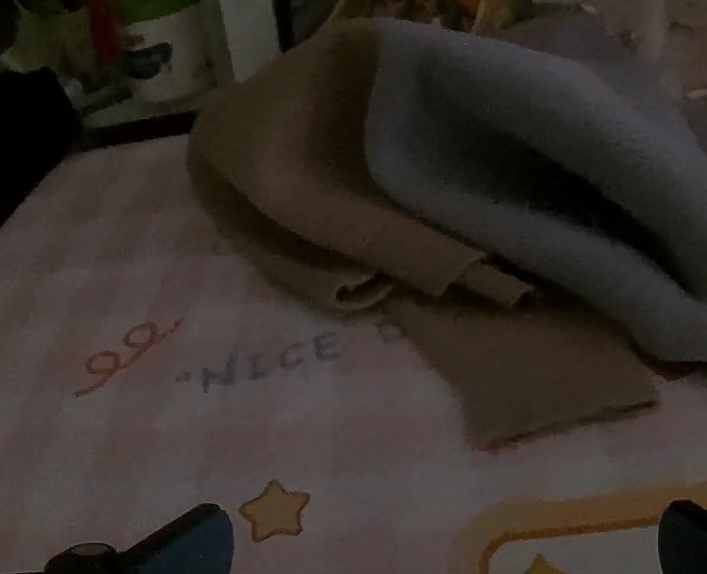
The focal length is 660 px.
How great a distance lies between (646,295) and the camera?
25.1 centimetres

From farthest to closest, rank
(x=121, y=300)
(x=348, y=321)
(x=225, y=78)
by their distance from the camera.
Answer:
(x=225, y=78) → (x=121, y=300) → (x=348, y=321)

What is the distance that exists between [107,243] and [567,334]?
27.9cm

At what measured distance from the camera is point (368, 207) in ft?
0.986

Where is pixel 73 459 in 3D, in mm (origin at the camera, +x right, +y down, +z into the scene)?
(-121, 70, 259)

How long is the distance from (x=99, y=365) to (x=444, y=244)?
0.173 m

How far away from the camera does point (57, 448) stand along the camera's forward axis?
0.871 feet

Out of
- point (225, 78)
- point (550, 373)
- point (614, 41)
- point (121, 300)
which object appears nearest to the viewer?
point (550, 373)

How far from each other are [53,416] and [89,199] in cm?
21.0

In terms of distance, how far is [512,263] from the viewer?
0.277 meters

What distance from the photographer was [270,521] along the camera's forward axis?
0.732 feet

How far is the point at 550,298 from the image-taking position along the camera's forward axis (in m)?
0.281

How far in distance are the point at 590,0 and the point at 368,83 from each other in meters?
0.239

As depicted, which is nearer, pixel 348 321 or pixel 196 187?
pixel 348 321

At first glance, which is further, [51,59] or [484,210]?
[51,59]

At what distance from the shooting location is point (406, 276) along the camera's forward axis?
288 mm

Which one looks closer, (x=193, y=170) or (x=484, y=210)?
(x=484, y=210)

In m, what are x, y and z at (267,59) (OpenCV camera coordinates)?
(-0.065, -0.165, 0.461)

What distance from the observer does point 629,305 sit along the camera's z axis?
0.830ft

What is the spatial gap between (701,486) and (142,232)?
0.334 metres

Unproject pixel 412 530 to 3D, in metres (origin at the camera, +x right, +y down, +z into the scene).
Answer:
(0.019, 0.082, 0.213)

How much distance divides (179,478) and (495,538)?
0.400ft

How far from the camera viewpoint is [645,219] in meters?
0.256
